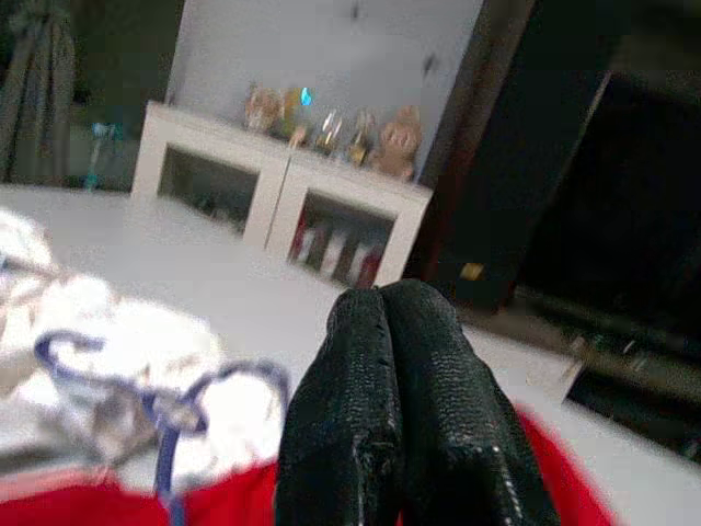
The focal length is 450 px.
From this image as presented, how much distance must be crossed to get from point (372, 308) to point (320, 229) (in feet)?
3.74

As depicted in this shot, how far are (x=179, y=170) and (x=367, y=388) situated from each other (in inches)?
47.91

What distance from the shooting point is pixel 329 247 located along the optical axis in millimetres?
1226

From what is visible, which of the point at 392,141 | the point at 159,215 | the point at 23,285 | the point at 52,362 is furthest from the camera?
the point at 392,141

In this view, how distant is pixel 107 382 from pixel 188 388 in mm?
65

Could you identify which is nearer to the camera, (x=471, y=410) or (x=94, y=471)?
(x=471, y=410)

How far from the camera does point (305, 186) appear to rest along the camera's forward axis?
111.6cm

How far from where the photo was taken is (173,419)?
0.27 meters

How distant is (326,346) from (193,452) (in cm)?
24.2

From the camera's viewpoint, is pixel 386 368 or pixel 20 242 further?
pixel 20 242

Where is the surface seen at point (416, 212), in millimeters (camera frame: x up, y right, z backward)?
(114, 172, -1128)

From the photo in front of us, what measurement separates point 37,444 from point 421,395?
0.27 m

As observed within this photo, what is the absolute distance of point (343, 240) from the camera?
122.4 cm

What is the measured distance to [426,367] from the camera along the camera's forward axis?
66 mm

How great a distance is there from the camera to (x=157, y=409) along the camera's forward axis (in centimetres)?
26.7

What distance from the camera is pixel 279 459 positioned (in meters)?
0.06

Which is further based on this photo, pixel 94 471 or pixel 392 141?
pixel 392 141

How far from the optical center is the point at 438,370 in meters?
0.07

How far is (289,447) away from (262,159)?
1.09m

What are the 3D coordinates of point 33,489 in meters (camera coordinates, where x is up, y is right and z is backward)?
(-0.116, -0.157, -0.219)

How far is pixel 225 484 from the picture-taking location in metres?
0.26

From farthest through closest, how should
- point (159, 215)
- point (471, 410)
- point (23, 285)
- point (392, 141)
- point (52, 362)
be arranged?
point (392, 141) → point (159, 215) → point (23, 285) → point (52, 362) → point (471, 410)

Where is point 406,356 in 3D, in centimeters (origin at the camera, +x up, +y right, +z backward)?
(-1.6, 0.9, -7.1)
